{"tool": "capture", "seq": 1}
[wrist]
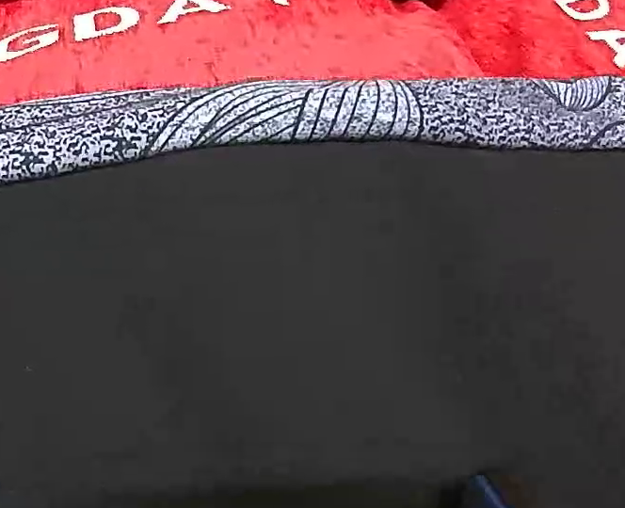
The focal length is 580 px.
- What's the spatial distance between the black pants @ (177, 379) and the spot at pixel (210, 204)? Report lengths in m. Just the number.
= 0.045
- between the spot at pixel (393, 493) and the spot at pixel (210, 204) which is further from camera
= spot at pixel (210, 204)
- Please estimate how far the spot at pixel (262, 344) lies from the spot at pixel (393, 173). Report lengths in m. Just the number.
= 0.063
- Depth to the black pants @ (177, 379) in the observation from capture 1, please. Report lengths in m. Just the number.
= 0.115
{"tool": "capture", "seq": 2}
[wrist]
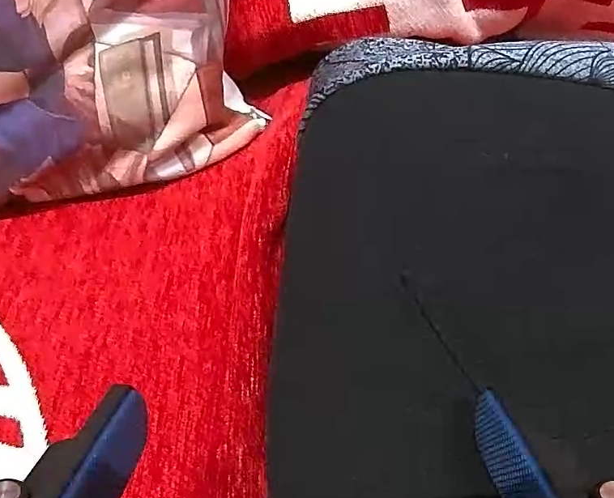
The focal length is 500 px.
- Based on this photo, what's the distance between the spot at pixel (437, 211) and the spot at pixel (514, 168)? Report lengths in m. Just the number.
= 0.033
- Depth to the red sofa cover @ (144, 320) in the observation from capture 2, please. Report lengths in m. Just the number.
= 0.224
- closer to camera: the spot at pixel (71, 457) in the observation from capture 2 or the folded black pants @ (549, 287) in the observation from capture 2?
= spot at pixel (71, 457) in the observation from capture 2
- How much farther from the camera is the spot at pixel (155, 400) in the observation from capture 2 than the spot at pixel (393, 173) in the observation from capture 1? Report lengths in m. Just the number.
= 0.042
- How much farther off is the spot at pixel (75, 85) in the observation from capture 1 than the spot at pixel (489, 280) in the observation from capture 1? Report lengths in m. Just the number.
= 0.065
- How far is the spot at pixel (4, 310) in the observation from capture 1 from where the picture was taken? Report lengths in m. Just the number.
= 0.117
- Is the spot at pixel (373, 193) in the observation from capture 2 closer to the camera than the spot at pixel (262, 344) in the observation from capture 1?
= no
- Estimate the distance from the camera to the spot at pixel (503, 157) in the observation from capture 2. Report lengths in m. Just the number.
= 0.156
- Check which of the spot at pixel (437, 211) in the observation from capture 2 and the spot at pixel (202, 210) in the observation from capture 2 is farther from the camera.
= spot at pixel (202, 210) in the observation from capture 2
